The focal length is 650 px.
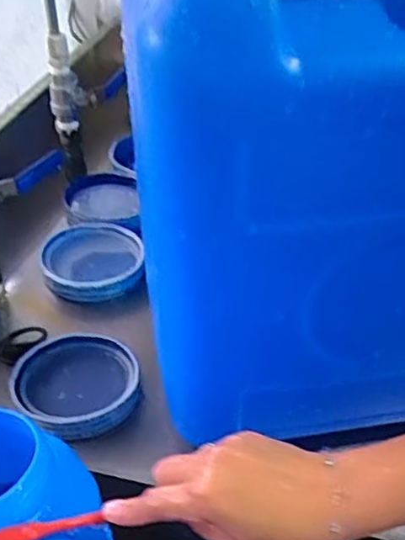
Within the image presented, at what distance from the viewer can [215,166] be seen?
1.295ft

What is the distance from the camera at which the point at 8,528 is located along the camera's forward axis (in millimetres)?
394

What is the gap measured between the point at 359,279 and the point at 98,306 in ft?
1.280

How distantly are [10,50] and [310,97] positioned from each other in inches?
32.63

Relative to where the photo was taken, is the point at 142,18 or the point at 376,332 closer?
the point at 142,18

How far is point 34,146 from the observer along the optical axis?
0.925m

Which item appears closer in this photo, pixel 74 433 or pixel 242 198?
pixel 242 198

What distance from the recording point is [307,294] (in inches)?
18.16

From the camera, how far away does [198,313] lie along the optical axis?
47.8 cm

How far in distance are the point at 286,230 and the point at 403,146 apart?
8.5cm

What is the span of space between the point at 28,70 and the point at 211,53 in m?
0.816

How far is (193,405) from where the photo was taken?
1.748 feet

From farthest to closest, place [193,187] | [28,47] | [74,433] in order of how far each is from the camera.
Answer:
[28,47] → [74,433] → [193,187]

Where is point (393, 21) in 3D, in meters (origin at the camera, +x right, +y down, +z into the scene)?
(0.113, -0.144, 0.406)

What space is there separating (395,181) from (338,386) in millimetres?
189

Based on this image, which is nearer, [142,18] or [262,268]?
[142,18]

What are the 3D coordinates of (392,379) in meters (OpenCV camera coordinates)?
(0.159, 0.092, 0.534)

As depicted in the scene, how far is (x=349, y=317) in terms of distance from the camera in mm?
476

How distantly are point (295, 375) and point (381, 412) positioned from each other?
11.3cm

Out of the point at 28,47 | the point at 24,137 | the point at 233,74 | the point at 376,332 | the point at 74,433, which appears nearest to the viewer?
the point at 233,74

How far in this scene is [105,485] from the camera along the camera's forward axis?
1.871 ft

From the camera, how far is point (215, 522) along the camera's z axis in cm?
36.2

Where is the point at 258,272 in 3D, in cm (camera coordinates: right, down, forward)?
(3.8, 0.3, 44.6)
